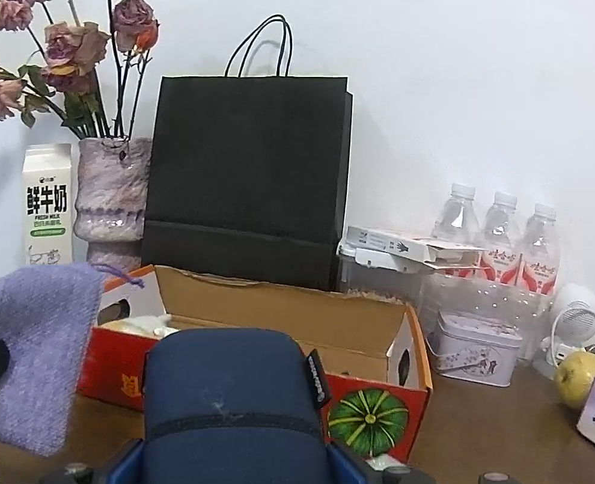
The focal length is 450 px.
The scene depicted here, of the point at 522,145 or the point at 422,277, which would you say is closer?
the point at 422,277

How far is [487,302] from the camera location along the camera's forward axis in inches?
22.21

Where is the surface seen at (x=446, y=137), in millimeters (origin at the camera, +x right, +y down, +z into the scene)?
(211, -155, 602)

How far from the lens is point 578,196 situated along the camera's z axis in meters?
0.566

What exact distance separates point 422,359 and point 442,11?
511 mm

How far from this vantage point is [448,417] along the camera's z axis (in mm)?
397

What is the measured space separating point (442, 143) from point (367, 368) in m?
0.332

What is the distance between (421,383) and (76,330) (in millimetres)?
238

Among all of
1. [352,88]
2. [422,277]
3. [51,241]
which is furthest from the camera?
[352,88]

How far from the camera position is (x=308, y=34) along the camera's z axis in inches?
24.44

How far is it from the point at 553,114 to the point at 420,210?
0.854 ft

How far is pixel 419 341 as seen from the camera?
0.390m

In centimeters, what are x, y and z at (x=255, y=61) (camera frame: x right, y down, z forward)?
(-5.4, -27.7, 64.0)

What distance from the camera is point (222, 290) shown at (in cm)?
54.8

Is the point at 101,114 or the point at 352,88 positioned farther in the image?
the point at 352,88

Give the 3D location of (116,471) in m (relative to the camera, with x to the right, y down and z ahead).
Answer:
(-0.044, 0.055, 0.092)

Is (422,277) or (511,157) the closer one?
(422,277)

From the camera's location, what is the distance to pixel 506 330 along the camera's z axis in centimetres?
49.8

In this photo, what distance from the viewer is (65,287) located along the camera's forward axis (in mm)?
204

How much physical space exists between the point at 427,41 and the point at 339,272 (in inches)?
14.40

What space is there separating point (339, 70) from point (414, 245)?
29.5 centimetres

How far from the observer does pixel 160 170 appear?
57.2cm

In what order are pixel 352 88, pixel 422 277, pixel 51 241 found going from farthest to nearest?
pixel 352 88 > pixel 51 241 > pixel 422 277
